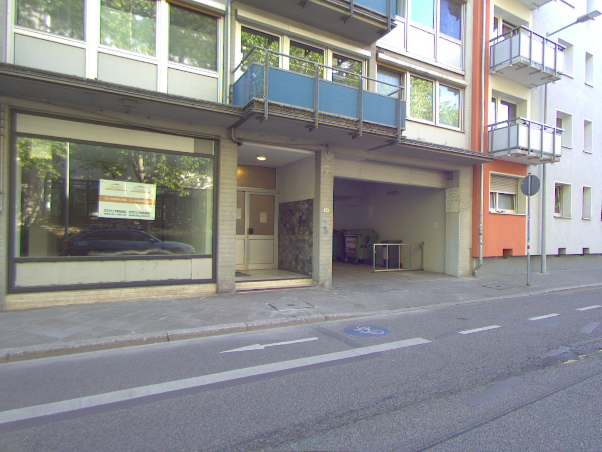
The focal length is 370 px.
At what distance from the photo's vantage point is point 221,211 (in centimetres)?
826

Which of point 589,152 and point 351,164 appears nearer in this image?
point 351,164

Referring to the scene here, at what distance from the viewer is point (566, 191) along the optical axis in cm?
1477

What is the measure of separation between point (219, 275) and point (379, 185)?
9406 mm

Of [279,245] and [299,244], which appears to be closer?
[299,244]

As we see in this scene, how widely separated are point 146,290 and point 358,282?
5.12 meters

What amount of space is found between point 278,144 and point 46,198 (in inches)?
294

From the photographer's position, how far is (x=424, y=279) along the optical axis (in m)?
10.7

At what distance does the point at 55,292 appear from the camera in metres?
6.94

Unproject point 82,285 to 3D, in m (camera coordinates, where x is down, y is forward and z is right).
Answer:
(1.07, 7.14, -4.09)

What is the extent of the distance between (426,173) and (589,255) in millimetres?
10001

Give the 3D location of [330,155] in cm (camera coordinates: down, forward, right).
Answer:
(-175, 958, 77)

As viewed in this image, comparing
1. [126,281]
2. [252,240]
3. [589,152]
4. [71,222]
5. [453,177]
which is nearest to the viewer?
[126,281]

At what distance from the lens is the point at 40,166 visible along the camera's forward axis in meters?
11.1

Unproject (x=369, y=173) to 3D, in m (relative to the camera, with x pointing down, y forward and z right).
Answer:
(-1.49, 10.87, 2.03)

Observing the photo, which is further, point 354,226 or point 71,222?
point 71,222

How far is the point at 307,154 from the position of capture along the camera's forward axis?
985 centimetres

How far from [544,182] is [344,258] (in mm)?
8408

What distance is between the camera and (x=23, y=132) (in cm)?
677

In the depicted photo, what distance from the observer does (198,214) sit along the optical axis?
30.4 feet

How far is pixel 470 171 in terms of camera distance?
1211cm

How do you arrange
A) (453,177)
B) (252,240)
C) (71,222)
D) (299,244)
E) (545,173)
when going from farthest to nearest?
1. (71,222)
2. (545,173)
3. (453,177)
4. (252,240)
5. (299,244)

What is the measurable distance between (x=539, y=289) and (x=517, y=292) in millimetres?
1096
